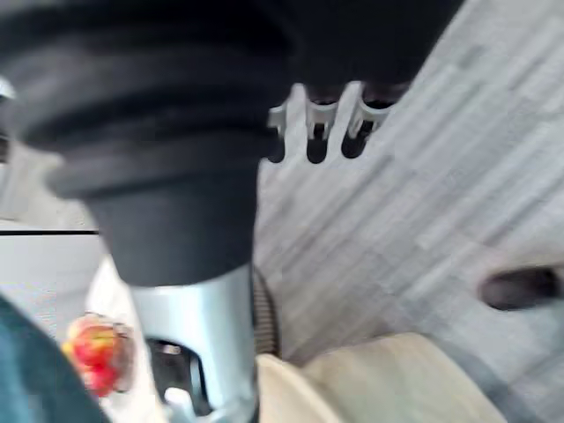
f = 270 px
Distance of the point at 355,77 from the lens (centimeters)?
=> 7.8
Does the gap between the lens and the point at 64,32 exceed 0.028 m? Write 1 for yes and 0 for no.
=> 1
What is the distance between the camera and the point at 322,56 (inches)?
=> 2.6
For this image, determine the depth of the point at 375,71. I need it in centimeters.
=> 7.7
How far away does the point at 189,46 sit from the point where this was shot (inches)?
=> 1.7
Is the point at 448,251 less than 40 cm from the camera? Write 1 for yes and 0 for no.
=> 0
